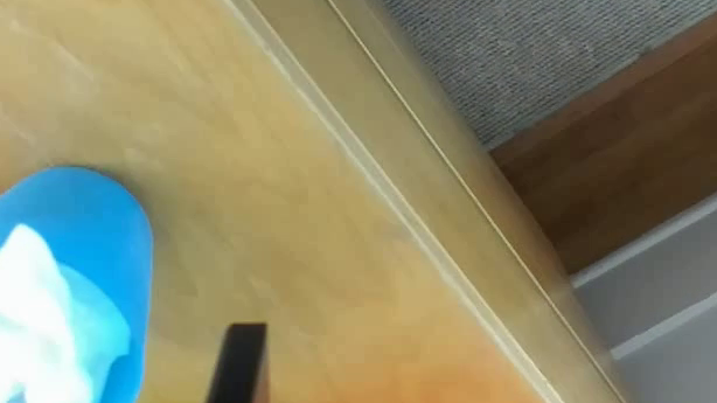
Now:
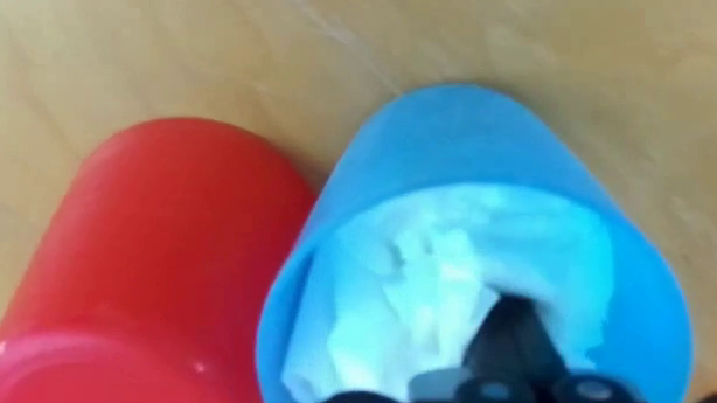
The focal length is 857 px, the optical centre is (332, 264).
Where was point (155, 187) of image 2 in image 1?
out of view
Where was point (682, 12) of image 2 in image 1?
[248, 159]
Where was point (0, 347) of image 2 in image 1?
out of view
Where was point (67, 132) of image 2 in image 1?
out of view
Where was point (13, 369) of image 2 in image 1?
out of view
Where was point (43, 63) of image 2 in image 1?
out of view
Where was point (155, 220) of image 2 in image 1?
out of view
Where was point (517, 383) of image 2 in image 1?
on the gripper
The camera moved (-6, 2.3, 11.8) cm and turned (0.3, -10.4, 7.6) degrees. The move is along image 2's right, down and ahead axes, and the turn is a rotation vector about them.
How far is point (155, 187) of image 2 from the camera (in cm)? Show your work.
Match in image 1: out of view, so can't triangulate
Depth ≈ 19.4 cm
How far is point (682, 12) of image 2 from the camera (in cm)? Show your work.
Match in image 1: (248, 159)
Lens distortion: small
Corrected for the turn = (248, 159) rotated by (-0.3, 10.4, -7.6) degrees = (391, 166)
Parallax in x = 391 − 682 = -291 px
Pixels from centre = 391 − 332 = 59 px
Depth = (focal length × move right − pixels from centre × move ahead) ÷ parallax = (857 × (-6) − 59 × 11.8) ÷ (-291) = (-5142 − 696.2) ÷ (-291) = -5838.2 ÷ (-291) = 20.1 cm
